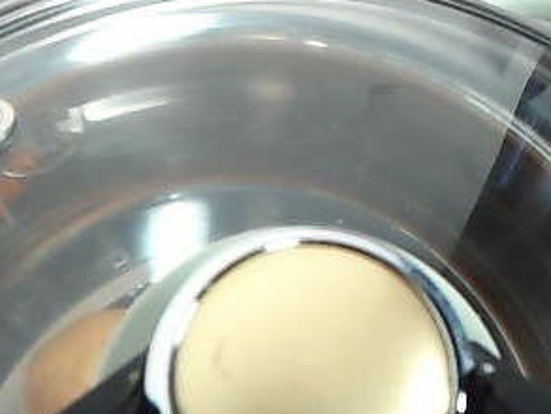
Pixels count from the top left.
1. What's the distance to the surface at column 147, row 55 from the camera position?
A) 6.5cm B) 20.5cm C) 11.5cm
B
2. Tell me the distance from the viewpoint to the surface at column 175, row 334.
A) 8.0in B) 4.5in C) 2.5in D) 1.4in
B
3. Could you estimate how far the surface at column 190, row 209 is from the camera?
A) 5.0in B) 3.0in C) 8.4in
C
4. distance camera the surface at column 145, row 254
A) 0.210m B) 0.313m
A
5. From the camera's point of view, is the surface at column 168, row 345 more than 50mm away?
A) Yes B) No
A
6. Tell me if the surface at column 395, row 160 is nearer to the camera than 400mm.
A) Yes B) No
A
